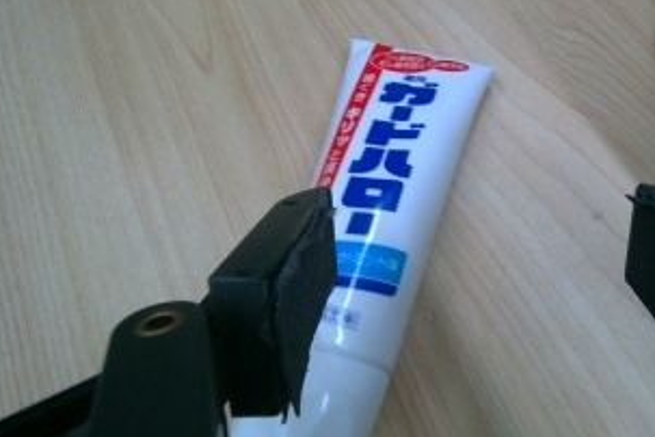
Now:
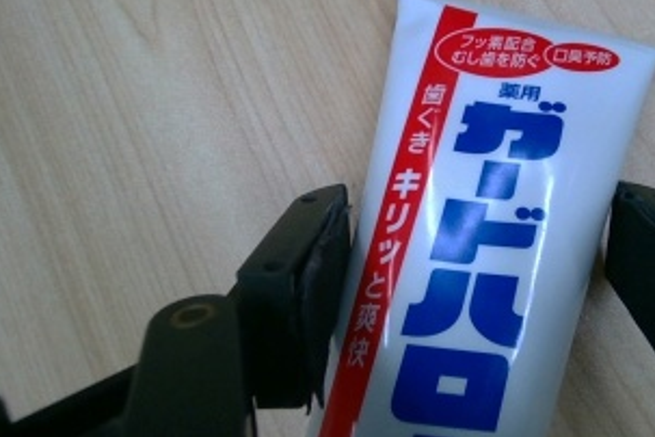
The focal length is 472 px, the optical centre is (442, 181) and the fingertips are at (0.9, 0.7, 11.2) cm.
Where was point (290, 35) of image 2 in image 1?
[290, 67]
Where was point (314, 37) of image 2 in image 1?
[302, 67]
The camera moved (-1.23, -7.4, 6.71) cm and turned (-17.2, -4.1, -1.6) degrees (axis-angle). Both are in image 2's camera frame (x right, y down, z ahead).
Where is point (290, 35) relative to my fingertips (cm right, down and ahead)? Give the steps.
Same point in image 1: (290, 67)
Lens distortion: small
Without the rotation = (290, 67) rotated by (17.2, 4.1, 1.6) degrees = (315, -100)
Disparity in y = -100 - 35 = -135 px
Pixels from centre = -100 - 181 = -281 px
Depth = (focal length * move down - pixels from centre * move ahead) / disparity = (472 * (-7.4) - (-281) * 6.71) / (-135) = (-3492.8 - (-1885.51)) / (-135) = -1607.29 / (-135) = 11.9 cm
Right of the camera = (x - centre x) * depth / focal length = (290 - 442) * 11.9 / 472 = -3.8 cm
Down from the camera = (y - centre y) * depth / focal length = (35 - 181) * 11.9 / 472 = -3.7 cm
Offset = (right, down, depth) - fingertips = (-3.8, -3.7, 11.9) - (0.9, 0.7, 11.2) = (-4.7, -4.4, 0.7) cm
Between the fingers? no
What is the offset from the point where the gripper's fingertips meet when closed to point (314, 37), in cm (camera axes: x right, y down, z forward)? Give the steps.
Same point in image 1: (302, 67)
Lens distortion: small
Without the rotation = (302, 67) rotated by (17.2, 4.1, 1.6) degrees = (328, -100)
Disparity in y = -100 - 37 = -137 px
Pixels from centre = -100 - 181 = -281 px
Depth = (focal length * move down - pixels from centre * move ahead) / disparity = (472 * (-7.4) - (-281) * 6.71) / (-137) = (-3492.8 - (-1885.51)) / (-137) = -1607.29 / (-137) = 11.7 cm
Right of the camera = (x - centre x) * depth / focal length = (314 - 442) * 11.7 / 472 = -3.2 cm
Down from the camera = (y - centre y) * depth / focal length = (37 - 181) * 11.7 / 472 = -3.6 cm
Offset = (right, down, depth) - fingertips = (-3.2, -3.6, 11.7) - (0.9, 0.7, 11.2) = (-4.1, -4.3, 0.5) cm
Between the fingers? no
